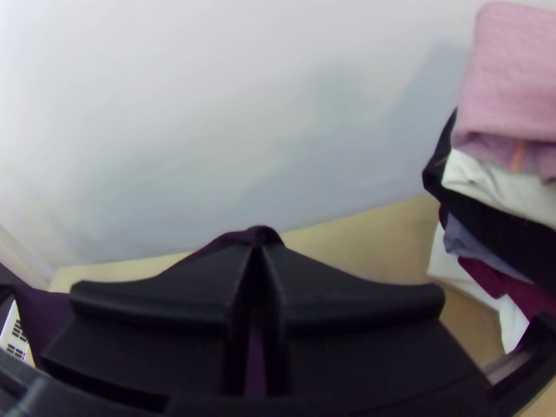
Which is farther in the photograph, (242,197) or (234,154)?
(242,197)

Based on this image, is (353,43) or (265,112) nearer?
(353,43)

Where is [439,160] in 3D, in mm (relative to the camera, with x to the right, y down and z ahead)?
(109, -29, 153)

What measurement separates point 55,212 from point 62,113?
0.335m

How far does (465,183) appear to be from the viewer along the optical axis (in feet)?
0.401

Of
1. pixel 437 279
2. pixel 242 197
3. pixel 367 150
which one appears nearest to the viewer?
pixel 437 279

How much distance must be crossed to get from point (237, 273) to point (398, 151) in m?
0.343

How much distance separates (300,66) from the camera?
0.265m

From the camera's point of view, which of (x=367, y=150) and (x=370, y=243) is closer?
(x=370, y=243)

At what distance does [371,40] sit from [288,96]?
120mm

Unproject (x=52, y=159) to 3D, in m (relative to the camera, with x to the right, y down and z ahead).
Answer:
(-0.431, -0.080, 0.367)

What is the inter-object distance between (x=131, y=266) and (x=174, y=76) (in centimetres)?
35.4

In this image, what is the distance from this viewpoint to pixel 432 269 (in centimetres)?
20.3

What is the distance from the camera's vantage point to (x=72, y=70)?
9.69 inches

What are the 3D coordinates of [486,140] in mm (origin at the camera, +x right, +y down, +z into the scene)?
(110, -31, 104)

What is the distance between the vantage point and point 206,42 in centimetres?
24.3

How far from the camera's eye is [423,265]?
0.235m

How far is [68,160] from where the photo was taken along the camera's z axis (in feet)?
1.215

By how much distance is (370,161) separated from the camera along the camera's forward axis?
35.7 cm

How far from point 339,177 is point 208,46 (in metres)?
0.251

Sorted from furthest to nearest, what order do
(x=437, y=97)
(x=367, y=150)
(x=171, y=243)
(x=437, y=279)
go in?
(x=171, y=243), (x=367, y=150), (x=437, y=97), (x=437, y=279)

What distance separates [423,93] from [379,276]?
22.6 cm

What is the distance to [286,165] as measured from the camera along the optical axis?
0.370m
